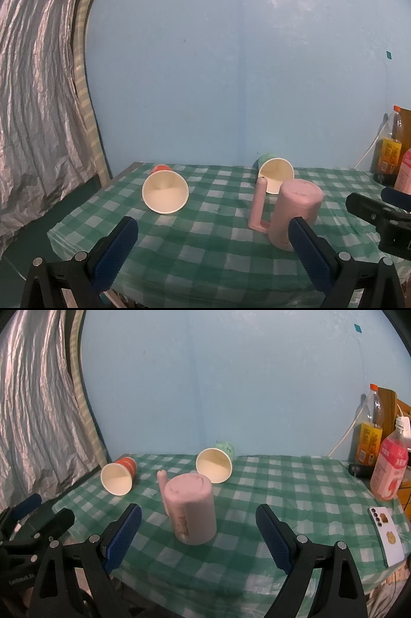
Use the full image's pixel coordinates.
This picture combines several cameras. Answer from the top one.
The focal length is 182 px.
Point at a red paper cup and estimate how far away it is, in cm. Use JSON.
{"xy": [166, 191], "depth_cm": 35.7}
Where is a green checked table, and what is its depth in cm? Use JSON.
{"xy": [213, 246], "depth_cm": 26.1}
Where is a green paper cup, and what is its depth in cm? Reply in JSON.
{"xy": [275, 169], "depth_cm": 41.8}
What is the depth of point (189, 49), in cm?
44.5
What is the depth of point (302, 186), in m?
0.239
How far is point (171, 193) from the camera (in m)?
0.355
